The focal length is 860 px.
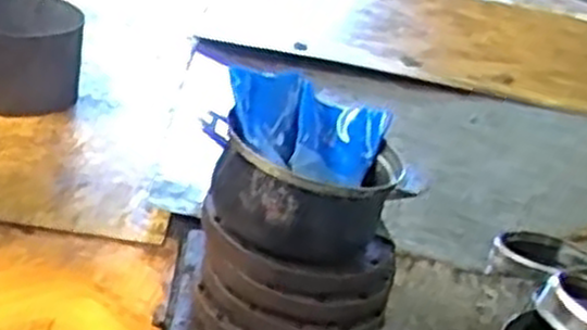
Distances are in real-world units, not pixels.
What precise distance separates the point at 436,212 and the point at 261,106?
597 mm

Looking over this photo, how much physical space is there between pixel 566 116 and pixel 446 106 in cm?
26.8

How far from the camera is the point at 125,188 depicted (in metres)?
1.551

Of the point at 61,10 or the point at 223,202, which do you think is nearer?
the point at 223,202

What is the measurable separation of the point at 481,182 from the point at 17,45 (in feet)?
3.204

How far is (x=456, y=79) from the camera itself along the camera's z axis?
2.350 m

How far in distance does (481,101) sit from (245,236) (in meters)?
1.196

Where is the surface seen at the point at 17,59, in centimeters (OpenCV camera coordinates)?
(-55.0, -21.6, 169.3)

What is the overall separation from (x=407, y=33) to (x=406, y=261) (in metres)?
1.262

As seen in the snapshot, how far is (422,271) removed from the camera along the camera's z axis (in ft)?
4.617

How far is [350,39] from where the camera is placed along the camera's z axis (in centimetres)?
253.7

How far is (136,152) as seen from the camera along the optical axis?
1915 millimetres

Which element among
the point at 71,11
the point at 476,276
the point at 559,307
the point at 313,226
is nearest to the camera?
the point at 313,226

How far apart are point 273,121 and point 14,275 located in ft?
1.533

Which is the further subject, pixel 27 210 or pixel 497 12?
pixel 497 12

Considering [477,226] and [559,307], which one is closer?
[559,307]

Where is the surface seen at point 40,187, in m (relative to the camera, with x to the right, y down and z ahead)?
(-0.463, 0.038, 1.547)

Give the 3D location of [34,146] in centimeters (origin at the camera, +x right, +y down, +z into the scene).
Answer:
(-49.9, -4.0, 162.8)

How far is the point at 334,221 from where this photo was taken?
1096mm

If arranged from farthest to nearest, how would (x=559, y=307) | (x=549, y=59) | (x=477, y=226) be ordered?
(x=549, y=59)
(x=477, y=226)
(x=559, y=307)

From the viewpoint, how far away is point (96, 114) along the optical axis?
1.827 meters

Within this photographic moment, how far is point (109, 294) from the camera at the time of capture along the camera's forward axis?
1.273 metres

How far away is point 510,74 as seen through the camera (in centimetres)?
246.8
